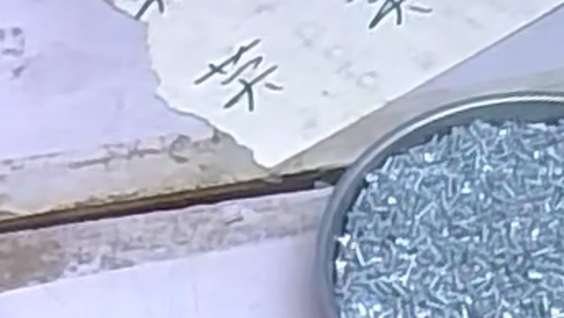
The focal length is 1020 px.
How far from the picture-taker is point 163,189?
14.25 inches

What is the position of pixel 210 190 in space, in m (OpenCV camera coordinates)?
(-0.025, 0.011, 0.361)

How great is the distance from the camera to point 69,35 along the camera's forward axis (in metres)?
0.431

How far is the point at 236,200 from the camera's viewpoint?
358 mm

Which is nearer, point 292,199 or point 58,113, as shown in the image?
point 292,199

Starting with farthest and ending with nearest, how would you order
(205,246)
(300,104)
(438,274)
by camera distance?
(300,104) → (205,246) → (438,274)

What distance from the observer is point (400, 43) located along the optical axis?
0.403m

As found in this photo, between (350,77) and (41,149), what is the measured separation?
0.117 metres

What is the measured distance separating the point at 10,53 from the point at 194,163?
0.355ft

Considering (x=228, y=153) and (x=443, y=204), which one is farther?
(x=228, y=153)

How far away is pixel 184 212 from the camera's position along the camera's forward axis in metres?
0.359

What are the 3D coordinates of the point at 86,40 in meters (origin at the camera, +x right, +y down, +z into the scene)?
(-0.079, -0.048, 0.427)

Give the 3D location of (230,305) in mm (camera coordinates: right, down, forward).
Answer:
(-16, 47, 327)

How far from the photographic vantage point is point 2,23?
445 mm

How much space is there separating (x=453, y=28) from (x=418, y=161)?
87 millimetres

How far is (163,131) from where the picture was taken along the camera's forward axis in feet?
1.247

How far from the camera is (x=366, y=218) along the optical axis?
0.323m

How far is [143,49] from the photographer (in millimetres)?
418

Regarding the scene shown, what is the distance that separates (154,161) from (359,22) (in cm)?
10.4

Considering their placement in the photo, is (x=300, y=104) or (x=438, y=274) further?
(x=300, y=104)

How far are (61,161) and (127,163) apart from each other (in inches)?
0.95

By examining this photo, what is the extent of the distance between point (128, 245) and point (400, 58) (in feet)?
0.418

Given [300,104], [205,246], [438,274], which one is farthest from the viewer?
[300,104]
